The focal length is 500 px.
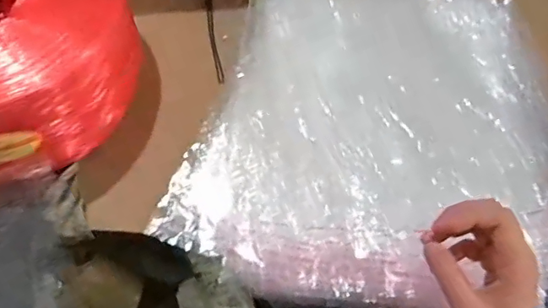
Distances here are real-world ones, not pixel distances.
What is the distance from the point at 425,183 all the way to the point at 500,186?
3.23 inches

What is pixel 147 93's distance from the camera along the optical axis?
2.014 feet

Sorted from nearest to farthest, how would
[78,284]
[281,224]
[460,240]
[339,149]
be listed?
[460,240], [281,224], [339,149], [78,284]

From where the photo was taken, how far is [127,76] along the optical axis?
0.569 m

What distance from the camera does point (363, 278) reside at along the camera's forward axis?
1.529 feet

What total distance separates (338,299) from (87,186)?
0.313 m

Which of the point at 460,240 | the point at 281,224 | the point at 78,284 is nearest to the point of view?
the point at 460,240

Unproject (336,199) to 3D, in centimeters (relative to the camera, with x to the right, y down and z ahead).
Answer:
(6.4, 4.7, 49.9)

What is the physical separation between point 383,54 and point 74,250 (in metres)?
0.454

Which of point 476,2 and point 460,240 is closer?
point 460,240

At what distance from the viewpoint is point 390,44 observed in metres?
0.631

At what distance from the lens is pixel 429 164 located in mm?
536

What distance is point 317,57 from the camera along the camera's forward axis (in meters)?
0.601

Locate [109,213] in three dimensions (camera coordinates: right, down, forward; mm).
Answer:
(-255, 93, 778)

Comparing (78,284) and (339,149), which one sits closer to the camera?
(339,149)

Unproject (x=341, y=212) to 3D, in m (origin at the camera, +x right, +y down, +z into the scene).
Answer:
(0.068, 0.059, 0.494)

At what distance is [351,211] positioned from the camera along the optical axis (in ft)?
1.620

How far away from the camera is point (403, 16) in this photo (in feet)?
2.132

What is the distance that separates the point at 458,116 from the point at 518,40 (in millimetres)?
170

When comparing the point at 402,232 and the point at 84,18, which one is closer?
the point at 402,232

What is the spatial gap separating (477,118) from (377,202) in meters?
0.168

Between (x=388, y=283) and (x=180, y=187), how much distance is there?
0.238 meters

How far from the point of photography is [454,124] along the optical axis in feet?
1.851
